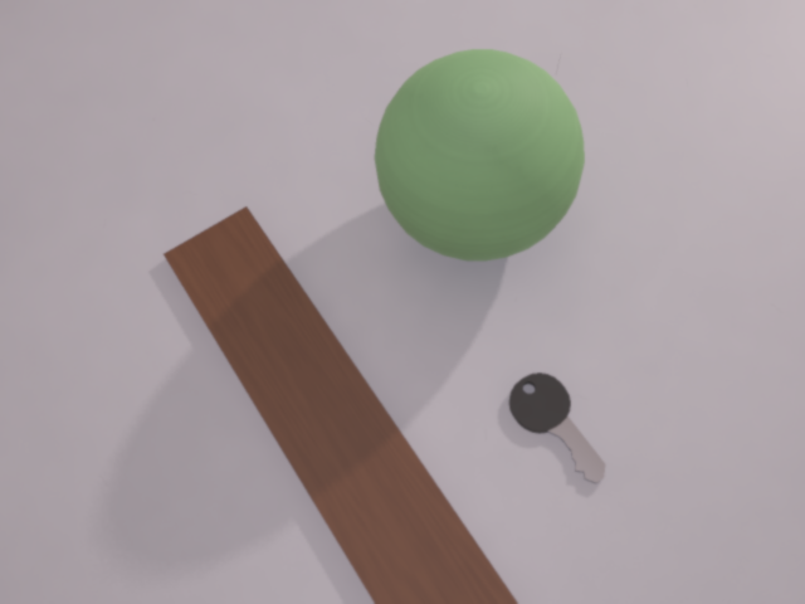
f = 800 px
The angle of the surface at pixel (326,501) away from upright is 90 degrees.
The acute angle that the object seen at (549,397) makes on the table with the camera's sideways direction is 48 degrees.
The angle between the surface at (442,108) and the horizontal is 23 degrees.
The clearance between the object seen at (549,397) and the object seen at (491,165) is 38 mm.
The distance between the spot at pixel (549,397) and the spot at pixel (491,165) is 77 mm.
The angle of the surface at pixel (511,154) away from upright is 54 degrees.
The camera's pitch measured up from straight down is 25 degrees.
